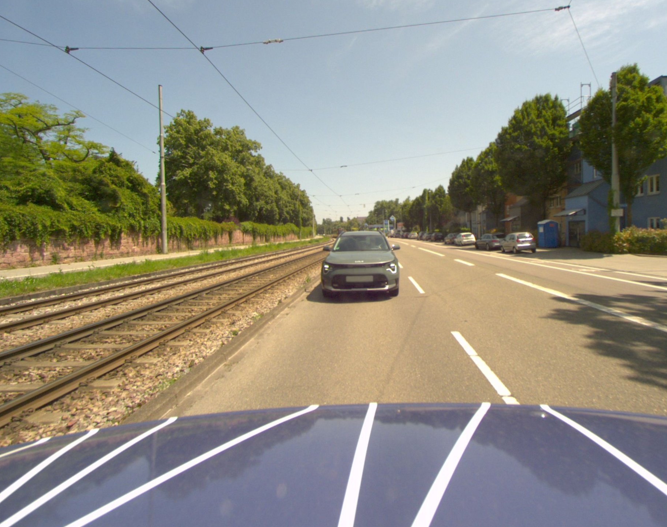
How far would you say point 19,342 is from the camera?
6.42 meters

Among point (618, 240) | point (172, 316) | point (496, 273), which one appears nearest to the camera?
point (172, 316)

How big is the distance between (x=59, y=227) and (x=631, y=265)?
26115 millimetres

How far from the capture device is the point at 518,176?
26.6 meters

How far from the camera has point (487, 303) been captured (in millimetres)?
7085

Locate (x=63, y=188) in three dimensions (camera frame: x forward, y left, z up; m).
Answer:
(18.08, 13.12, 3.79)

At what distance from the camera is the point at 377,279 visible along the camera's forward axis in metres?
7.10

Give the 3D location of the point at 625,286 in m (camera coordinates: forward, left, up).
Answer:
(8.74, -8.46, -0.68)

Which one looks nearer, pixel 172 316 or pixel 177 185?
pixel 172 316

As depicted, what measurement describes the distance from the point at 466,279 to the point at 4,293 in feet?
41.4

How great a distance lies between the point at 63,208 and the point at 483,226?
4394cm

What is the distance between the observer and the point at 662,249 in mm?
16925

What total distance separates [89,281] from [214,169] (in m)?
30.9

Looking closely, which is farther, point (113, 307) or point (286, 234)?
point (286, 234)

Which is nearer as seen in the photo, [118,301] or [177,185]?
[118,301]

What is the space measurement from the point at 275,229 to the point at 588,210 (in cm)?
4343

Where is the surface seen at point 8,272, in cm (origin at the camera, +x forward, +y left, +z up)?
(1491, 1257, -27)

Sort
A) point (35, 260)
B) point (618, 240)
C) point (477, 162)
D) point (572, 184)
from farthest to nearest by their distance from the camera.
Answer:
point (477, 162), point (572, 184), point (618, 240), point (35, 260)

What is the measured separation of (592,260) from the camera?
53.3ft

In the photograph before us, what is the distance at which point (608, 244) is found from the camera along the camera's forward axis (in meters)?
17.9

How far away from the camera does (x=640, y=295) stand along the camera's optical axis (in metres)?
7.33

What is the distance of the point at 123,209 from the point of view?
69.3 ft

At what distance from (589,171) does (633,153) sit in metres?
6.90
